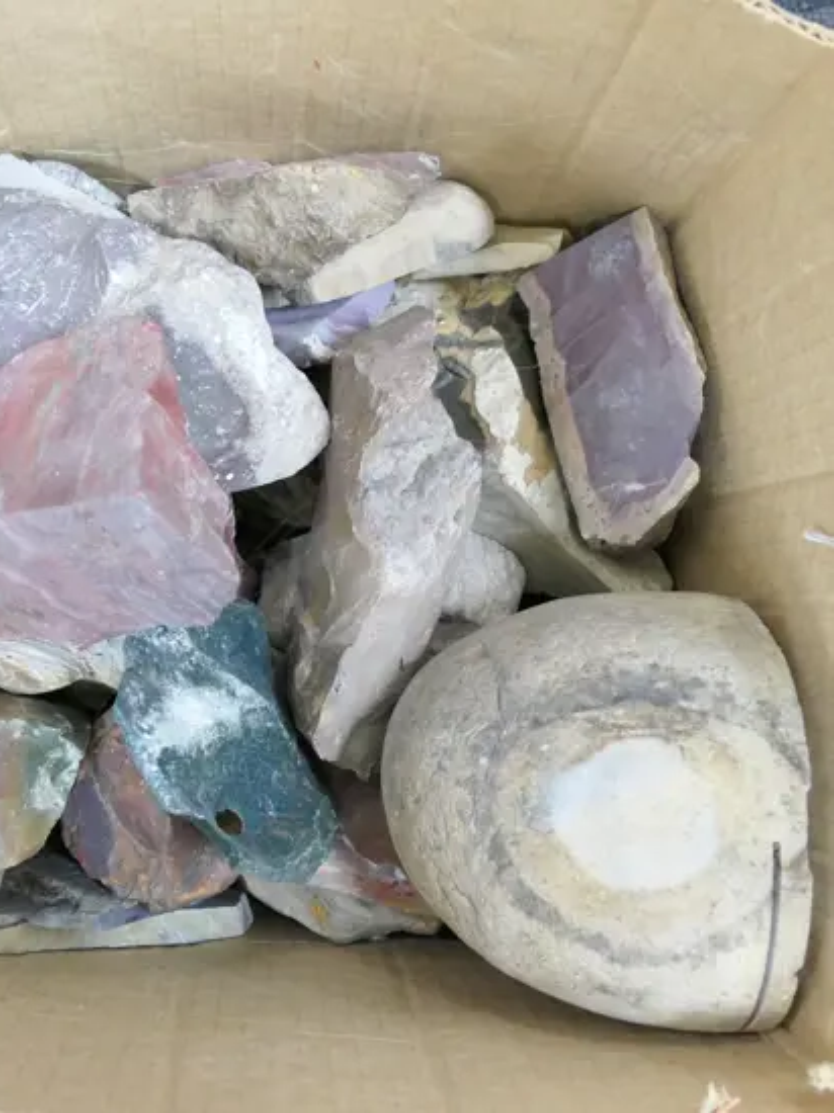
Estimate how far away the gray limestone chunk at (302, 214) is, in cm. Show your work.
Opposite edges: (127, 198), (438, 179)
True span: about 10.7 cm
Span in the image = sqrt((438 - 127)^2 + (198 - 179)^2) = 312 px
Focal length: about 1500 px
Distance = focal length * true span / span in the image = 1500 * 10.7 / 312 = 51.4 cm
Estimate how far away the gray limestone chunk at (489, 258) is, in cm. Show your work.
Opposite edges: (413, 278), (565, 232)
True span: about 5.5 cm
Span in the image = sqrt((565 - 413)^2 + (278 - 232)^2) = 159 px
Distance = focal length * true span / span in the image = 1500 * 5.5 / 159 = 51.9 cm
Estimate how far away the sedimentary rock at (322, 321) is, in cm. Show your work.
Opposite edges: (267, 320), (395, 294)
True span: about 4.5 cm
Span in the image = sqrt((395 - 267)^2 + (320 - 294)^2) = 131 px
Distance = focal length * true span / span in the image = 1500 * 4.5 / 131 = 51.5 cm
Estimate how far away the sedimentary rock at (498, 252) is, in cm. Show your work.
Opposite edges: (412, 276), (566, 232)
True span: about 5.5 cm
Span in the image = sqrt((566 - 412)^2 + (276 - 232)^2) = 160 px
Distance = focal length * true span / span in the image = 1500 * 5.5 / 160 = 51.6 cm
